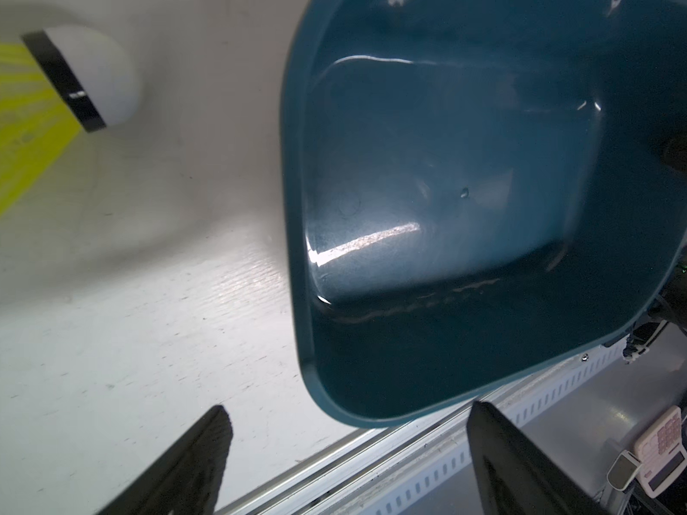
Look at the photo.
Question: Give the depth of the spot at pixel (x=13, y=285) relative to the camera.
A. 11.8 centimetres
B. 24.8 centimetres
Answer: A. 11.8 centimetres

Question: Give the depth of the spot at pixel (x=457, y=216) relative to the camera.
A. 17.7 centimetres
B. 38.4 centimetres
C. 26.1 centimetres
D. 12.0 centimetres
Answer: A. 17.7 centimetres

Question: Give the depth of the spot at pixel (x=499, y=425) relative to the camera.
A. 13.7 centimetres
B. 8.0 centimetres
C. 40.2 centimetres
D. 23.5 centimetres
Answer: B. 8.0 centimetres

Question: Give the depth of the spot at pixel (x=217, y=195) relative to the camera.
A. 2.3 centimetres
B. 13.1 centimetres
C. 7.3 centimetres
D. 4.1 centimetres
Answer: B. 13.1 centimetres

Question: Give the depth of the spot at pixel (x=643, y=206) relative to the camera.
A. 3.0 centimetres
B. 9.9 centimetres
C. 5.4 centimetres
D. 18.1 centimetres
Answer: D. 18.1 centimetres

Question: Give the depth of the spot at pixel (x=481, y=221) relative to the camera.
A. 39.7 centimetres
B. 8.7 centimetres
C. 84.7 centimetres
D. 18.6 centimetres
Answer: D. 18.6 centimetres

